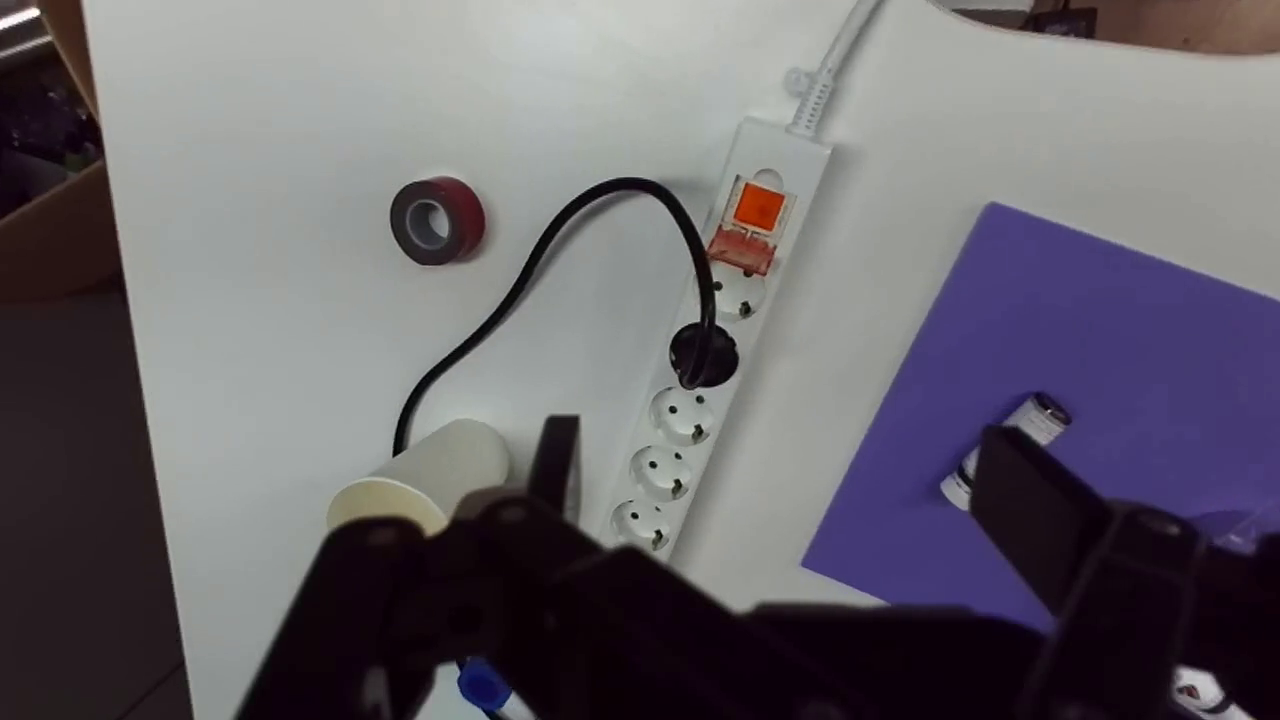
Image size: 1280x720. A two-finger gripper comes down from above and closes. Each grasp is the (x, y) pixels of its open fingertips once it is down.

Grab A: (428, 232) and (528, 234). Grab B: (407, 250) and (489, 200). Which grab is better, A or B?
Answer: B

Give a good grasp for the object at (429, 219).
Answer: [[417, 162], [465, 272]]

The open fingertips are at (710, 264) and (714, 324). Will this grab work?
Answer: No

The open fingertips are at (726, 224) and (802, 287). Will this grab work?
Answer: No

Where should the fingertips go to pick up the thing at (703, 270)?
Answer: [[683, 282], [741, 307]]

